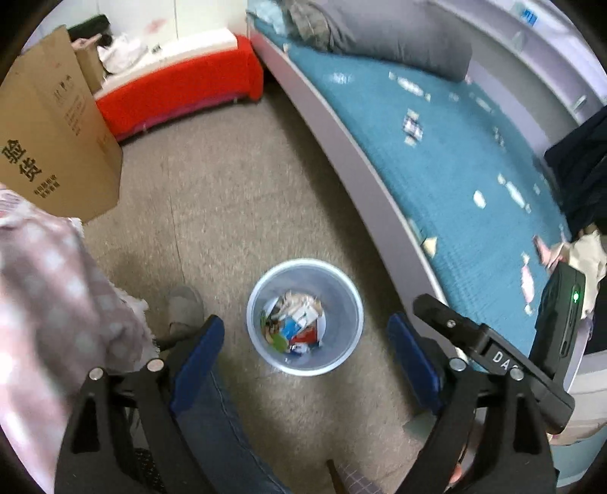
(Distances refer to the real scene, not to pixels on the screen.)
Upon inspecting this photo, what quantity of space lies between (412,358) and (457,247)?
0.390m

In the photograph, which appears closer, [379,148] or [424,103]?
[379,148]

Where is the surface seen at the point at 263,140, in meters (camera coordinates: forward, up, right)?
(0.950, 0.511, -0.186)

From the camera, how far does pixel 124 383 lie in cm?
5.4

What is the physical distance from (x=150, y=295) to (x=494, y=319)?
0.972 metres

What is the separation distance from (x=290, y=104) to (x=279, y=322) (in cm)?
107.6

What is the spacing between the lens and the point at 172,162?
853 mm

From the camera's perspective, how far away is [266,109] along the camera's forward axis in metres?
1.024

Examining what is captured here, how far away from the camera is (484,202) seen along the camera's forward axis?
445 mm

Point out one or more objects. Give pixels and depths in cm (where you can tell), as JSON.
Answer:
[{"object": "red bench", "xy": [178, 91], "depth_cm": 74.4}, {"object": "pale blue waste bin", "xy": [262, 293], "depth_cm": 50.8}, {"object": "large cardboard box", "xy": [57, 133]}, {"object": "teal bedspread", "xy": [436, 160], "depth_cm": 46.0}]

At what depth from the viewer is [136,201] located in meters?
0.770

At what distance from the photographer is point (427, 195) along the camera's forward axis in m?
0.412

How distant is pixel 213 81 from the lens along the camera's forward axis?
78.4cm

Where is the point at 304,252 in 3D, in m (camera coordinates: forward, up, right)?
(0.798, 0.004, -0.003)

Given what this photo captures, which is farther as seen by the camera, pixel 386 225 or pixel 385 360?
pixel 385 360

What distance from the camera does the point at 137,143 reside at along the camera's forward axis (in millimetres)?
866

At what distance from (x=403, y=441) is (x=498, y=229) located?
0.795 meters

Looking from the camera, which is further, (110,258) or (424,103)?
(110,258)
